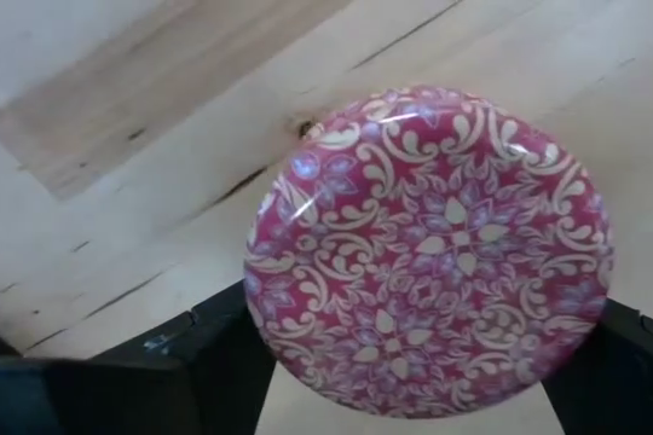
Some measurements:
Prompt: Say whether I should move up or down, in my camera's view, to point at the pink floral-topped holder at pixel [431, 248].
a: down
b: up
Response: b: up

